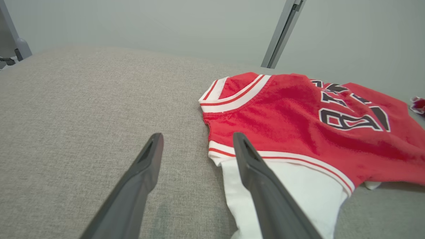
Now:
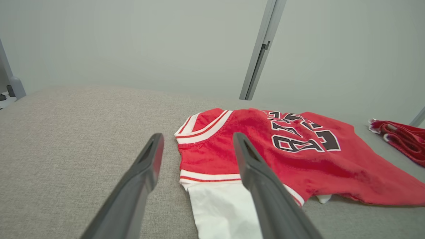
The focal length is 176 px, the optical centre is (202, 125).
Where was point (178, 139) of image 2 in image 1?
[203, 107]
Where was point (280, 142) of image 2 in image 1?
[329, 117]
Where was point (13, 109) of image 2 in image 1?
[16, 69]
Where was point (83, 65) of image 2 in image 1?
[91, 26]
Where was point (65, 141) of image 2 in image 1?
[73, 105]
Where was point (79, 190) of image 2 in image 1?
[90, 161]
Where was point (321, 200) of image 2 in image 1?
[370, 186]
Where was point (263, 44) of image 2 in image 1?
[294, 5]
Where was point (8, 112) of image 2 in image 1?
[11, 72]
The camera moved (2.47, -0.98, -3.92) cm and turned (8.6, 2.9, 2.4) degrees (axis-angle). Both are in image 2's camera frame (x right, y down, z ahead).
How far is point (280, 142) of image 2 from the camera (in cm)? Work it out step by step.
Match in image 1: (329, 117)
Lens distortion: small
Corrected for the turn = (329, 117) rotated by (-8.6, -2.9, -2.4) degrees = (316, 138)
Parallax in x = 316 - 280 = 36 px
Pixels from centre = 316 - 202 = 114 px
Depth = (focal length * move right - pixels from centre * move ahead) / parallax = (176 * 2.47 - 114 * (-3.92)) / 36 = (434.72 - (-446.88)) / 36 = 881.6 / 36 = 24.5 cm
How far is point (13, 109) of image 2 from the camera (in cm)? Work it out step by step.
Match in image 1: (16, 69)
Lens distortion: too large to triangulate
Depth by eye ~ 31.7 cm
